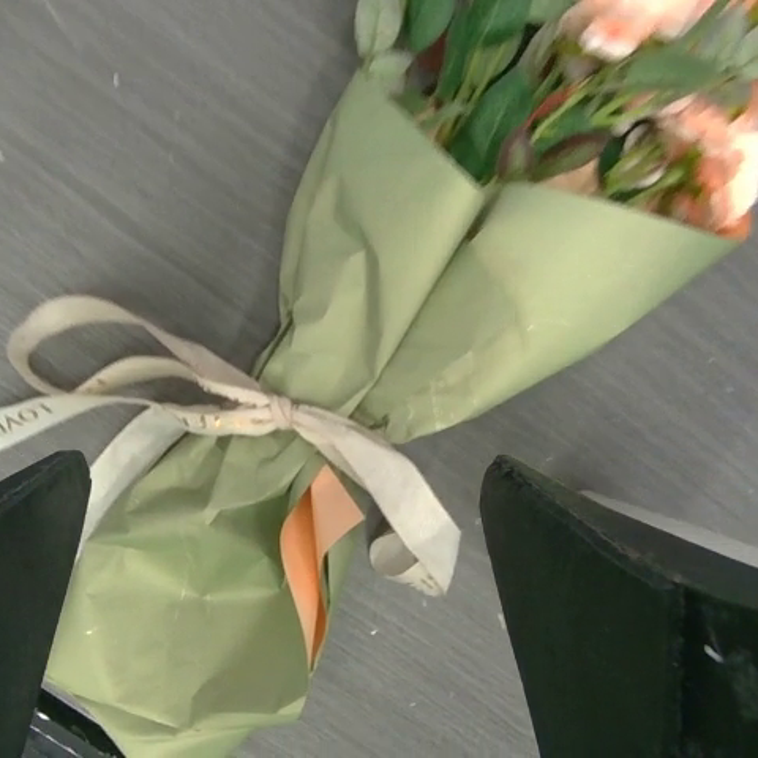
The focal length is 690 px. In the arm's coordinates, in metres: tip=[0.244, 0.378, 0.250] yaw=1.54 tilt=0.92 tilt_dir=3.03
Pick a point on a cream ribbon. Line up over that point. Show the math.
Cream ribbon: at (419, 517)
Going straight down, the gripper lands at: (242, 439)
Error right in the image ≈ 0.082 m
Error up in the image ≈ -0.036 m
Image right, in the arm's axes = (cos(yaw), sin(yaw)) = (cos(1.54), sin(1.54)) = (0.031, 1.000)
Image up, in the arm's axes = (-sin(yaw), cos(yaw)) = (-1.000, 0.031)
Move = error right × image right + error up × image up = 0.082 × (0.031, 1.000) + (-0.036) × (-1.000, 0.031) = (0.039, 0.081) m
Target = tip + move = (0.244, 0.378) + (0.039, 0.081) = (0.283, 0.459) m
Distance to move = √(0.039² + 0.081²) = 0.090 m
Lined up before the move (within 0.02 m)? 0.090 ≥ 0.02, so no
